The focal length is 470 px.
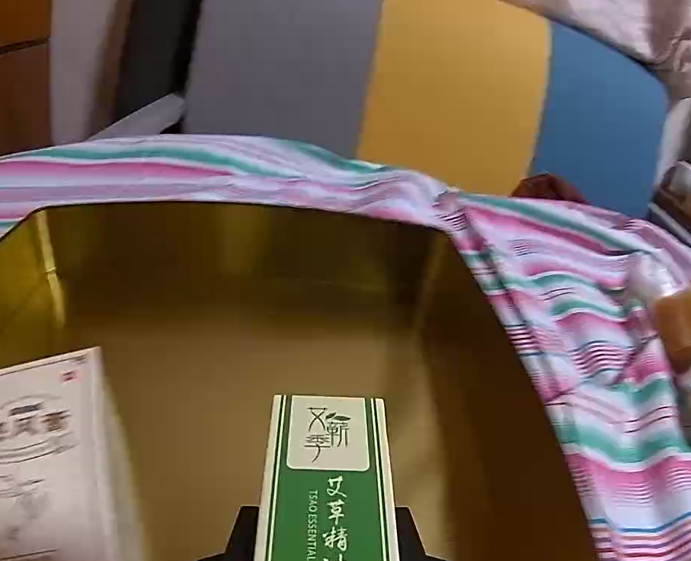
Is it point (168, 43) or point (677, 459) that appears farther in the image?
point (168, 43)

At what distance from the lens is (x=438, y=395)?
9.46 inches

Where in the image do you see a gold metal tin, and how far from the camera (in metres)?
[249,247], 0.295 metres

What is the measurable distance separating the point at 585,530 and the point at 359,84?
942 mm

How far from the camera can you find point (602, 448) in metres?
0.212

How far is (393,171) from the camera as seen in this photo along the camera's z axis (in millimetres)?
510

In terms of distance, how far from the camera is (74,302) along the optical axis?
26.5 cm

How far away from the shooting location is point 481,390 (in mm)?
212

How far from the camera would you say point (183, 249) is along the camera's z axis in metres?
0.292

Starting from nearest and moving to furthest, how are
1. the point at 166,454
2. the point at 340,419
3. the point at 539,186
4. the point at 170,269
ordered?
the point at 340,419
the point at 166,454
the point at 170,269
the point at 539,186

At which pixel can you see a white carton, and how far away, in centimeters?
(43, 482), 9.7 centimeters

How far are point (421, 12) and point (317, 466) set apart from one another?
1.024m

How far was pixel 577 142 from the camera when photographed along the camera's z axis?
0.968 metres

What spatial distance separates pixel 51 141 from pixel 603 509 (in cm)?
151.5

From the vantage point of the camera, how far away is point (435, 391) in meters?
0.243

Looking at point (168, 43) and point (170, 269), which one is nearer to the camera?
point (170, 269)

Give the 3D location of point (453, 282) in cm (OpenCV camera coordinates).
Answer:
(6.2, 0.0, 26.9)

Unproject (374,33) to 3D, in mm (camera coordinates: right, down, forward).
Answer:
(65, -531, 892)

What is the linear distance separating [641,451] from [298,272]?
0.803ft
